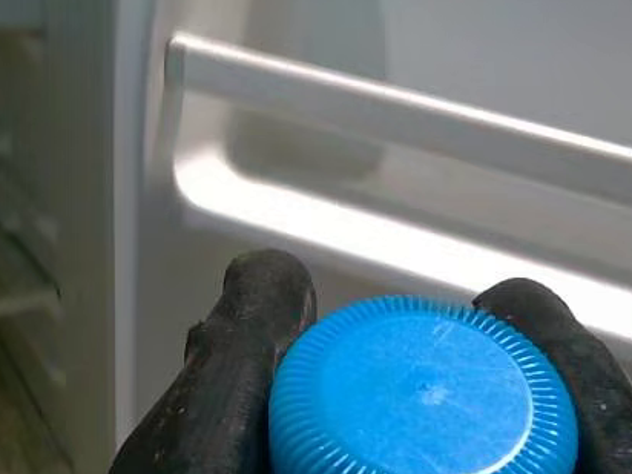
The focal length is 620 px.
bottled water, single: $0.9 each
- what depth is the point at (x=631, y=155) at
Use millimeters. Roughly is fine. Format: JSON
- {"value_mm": 141}
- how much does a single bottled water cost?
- a single bottled water costs $0.9.
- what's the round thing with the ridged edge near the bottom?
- a plastic cap
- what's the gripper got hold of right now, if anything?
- it's holding something with a round blue plastic cap.
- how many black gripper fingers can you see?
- there are two black gripper fingers.
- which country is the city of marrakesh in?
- marrakesh is in morocco.
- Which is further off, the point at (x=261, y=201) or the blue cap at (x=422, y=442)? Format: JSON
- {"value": "point at (x=261, y=201)"}
